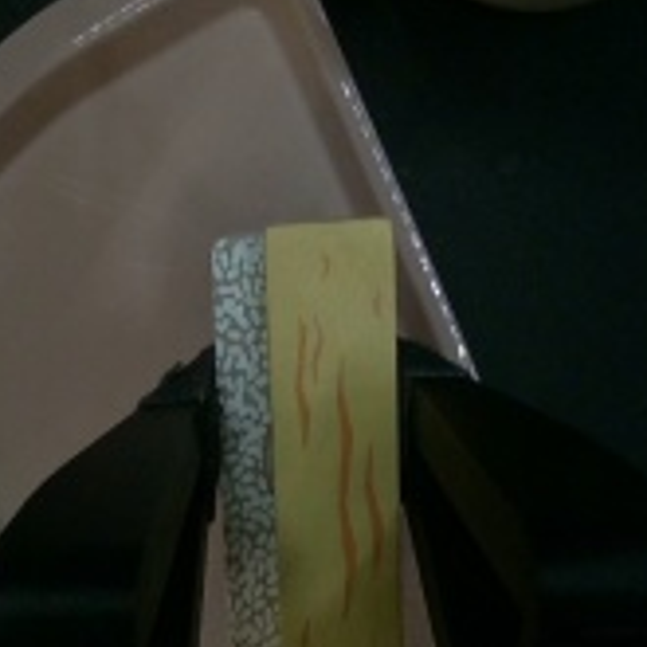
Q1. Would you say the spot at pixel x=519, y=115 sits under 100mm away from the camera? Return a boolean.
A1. False

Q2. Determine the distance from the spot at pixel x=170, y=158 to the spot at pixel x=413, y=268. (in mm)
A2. ~67mm

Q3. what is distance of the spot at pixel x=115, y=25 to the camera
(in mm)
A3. 150mm or so.

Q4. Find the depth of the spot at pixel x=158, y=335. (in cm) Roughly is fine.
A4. 16cm from the camera.

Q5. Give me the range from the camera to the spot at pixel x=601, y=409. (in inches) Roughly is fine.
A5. The camera is 7in from the spot at pixel x=601, y=409.

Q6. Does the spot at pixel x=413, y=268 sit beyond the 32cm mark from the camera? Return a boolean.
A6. False

